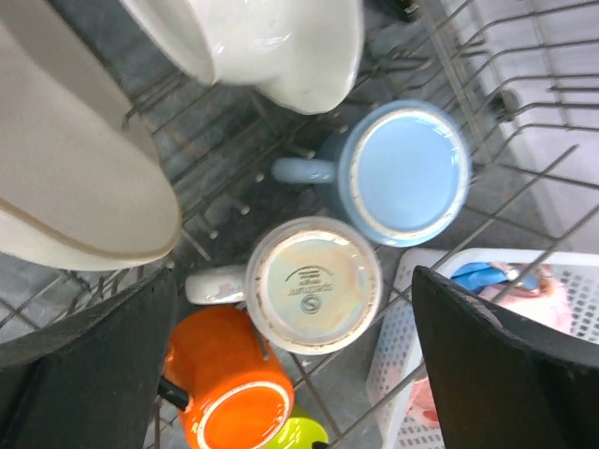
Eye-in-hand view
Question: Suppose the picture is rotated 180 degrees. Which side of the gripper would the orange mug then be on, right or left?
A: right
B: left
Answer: A: right

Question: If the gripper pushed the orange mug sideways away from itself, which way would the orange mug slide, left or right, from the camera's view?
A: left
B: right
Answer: A: left

